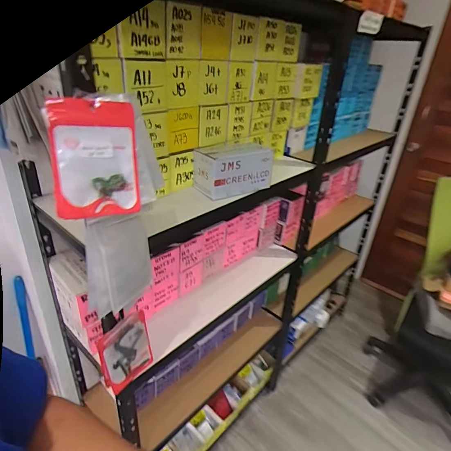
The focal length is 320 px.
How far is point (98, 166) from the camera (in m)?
0.392
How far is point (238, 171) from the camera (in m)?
0.750
